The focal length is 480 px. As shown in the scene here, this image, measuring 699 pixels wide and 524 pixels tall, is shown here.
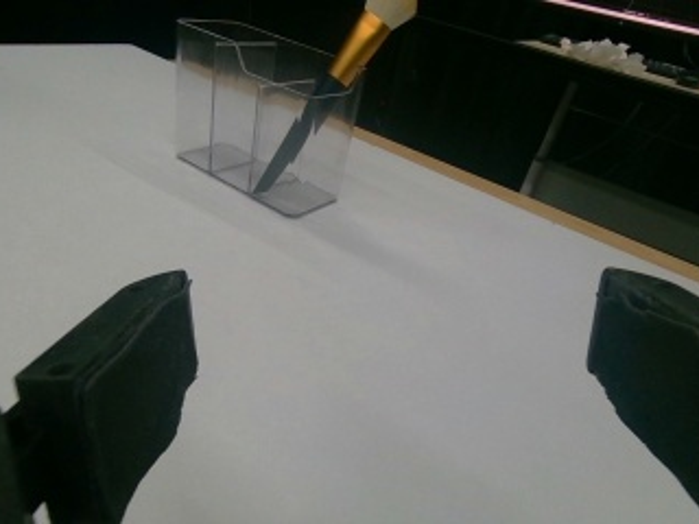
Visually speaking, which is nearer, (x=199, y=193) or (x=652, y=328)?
(x=652, y=328)

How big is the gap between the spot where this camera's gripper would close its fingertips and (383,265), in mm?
197

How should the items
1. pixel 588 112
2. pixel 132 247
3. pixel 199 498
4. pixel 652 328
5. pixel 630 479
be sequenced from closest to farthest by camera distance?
pixel 652 328 < pixel 199 498 < pixel 630 479 < pixel 132 247 < pixel 588 112

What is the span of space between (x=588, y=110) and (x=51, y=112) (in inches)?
61.60

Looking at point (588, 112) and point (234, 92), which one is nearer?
point (234, 92)

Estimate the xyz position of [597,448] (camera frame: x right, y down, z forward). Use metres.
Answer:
(0.113, 0.085, 0.214)

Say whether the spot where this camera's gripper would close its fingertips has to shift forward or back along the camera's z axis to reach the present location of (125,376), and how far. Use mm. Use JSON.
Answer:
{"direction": "back", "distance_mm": 45}

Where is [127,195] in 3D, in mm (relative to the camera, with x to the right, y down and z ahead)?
(-147, -44, 314)

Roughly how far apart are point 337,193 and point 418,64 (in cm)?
141.5

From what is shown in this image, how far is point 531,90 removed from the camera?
1544 millimetres

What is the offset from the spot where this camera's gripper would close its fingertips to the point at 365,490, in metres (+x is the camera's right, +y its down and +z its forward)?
(-0.003, 0.078, 0.062)

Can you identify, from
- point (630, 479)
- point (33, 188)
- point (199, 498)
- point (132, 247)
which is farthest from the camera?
point (33, 188)

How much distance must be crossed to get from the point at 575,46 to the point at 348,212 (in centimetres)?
108.1

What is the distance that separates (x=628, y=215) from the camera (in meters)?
1.592

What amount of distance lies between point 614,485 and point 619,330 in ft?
0.513

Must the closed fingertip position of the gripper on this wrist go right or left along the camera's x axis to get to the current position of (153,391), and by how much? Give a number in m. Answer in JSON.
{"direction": "left", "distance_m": 0.040}

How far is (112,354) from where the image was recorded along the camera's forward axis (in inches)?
2.55

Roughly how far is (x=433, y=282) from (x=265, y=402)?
146 millimetres

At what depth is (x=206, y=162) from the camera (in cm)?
36.1

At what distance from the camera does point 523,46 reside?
1085 mm

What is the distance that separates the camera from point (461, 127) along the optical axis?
169.2cm

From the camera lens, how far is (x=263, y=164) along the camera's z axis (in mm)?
327

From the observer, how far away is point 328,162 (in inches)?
13.31

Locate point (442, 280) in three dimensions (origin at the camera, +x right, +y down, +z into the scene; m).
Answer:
(0.060, 0.012, 0.309)

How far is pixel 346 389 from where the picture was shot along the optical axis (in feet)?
0.701

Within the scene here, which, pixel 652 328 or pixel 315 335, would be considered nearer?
pixel 652 328

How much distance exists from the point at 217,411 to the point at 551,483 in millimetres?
139
